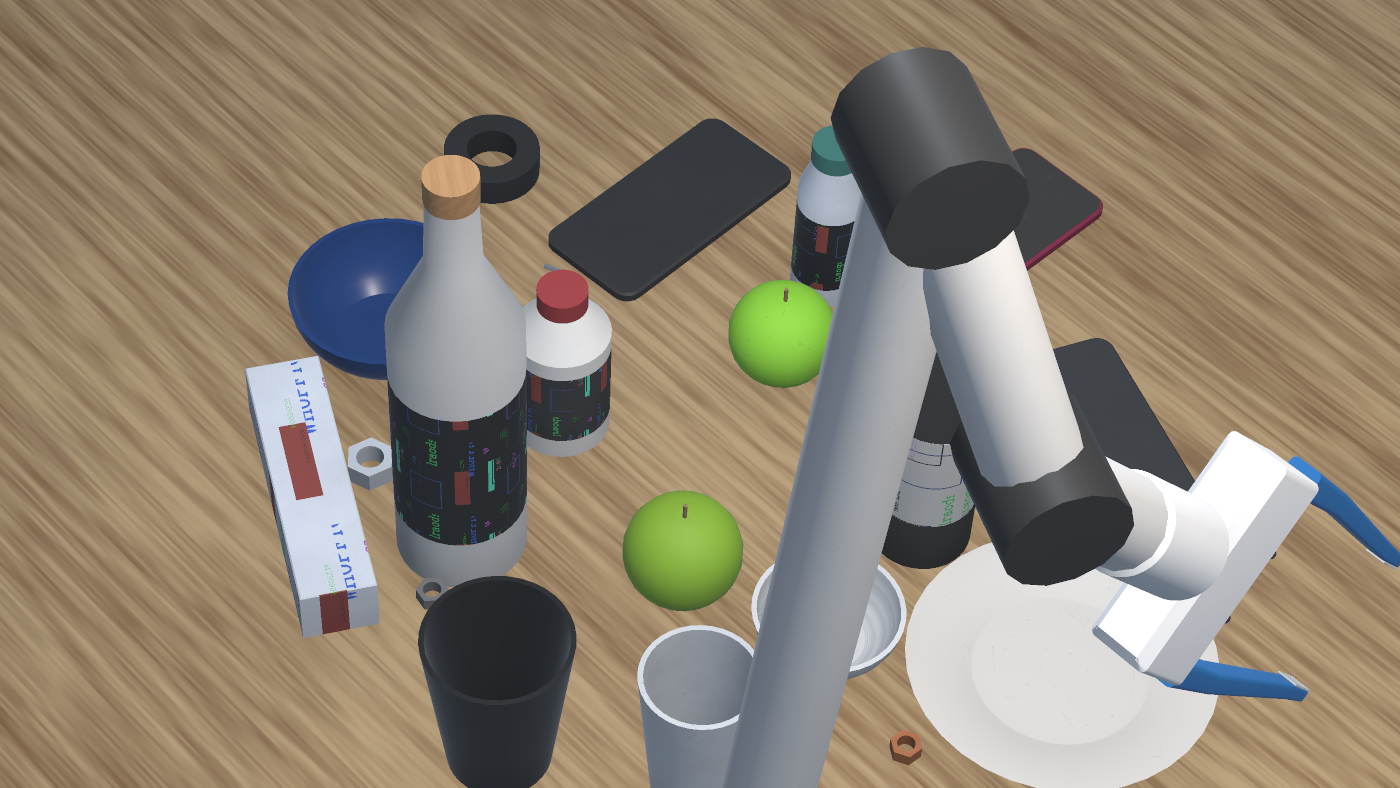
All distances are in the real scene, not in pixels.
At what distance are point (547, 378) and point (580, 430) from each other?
52 millimetres

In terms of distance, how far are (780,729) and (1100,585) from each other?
51.5cm

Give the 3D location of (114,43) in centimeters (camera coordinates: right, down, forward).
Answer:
(-38.7, -23.1, 211.4)

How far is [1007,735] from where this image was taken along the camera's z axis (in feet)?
5.84

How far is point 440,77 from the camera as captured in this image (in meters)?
2.10

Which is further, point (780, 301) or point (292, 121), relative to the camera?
point (292, 121)

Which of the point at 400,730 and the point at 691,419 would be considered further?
the point at 691,419

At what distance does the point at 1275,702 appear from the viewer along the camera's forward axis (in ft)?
5.94

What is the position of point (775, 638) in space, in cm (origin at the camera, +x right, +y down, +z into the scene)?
(3.1, 10.2, 133.4)

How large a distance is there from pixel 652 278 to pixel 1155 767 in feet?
1.49

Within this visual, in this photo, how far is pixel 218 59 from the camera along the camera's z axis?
2.11 meters

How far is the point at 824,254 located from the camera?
1952 millimetres

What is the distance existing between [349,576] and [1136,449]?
478 mm

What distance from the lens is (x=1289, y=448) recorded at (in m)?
1.93

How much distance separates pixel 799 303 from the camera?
1909 mm

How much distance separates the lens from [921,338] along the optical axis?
3.899 ft

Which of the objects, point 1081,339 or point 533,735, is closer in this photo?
point 533,735
